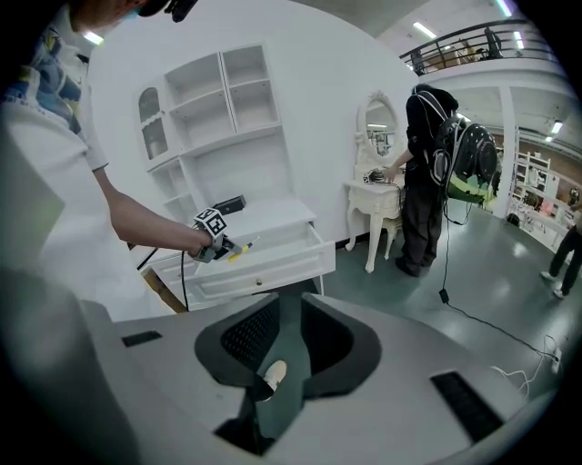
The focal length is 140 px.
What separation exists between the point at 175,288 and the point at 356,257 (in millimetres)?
1557

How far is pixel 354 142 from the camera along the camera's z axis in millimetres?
1059

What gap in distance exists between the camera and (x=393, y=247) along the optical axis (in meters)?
1.334

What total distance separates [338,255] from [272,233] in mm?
958

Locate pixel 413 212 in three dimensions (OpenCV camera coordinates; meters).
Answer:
(0.832, -0.121, 0.768)

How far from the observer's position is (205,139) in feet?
2.726

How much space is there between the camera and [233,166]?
0.973m

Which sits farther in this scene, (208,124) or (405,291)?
(405,291)

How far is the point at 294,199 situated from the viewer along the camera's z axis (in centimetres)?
95.3

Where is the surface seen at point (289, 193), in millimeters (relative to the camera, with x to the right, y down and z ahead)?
(-25, -295, 1114)

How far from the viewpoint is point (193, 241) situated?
1.122 ft

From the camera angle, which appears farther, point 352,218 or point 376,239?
point 352,218

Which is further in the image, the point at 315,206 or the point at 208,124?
the point at 315,206

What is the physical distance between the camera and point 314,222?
2.231ft

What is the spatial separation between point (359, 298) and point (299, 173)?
1.125m

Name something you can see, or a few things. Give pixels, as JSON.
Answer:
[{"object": "pale shoe", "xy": [270, 372]}]

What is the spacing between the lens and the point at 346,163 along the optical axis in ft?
3.732

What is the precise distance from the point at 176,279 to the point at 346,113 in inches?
68.95
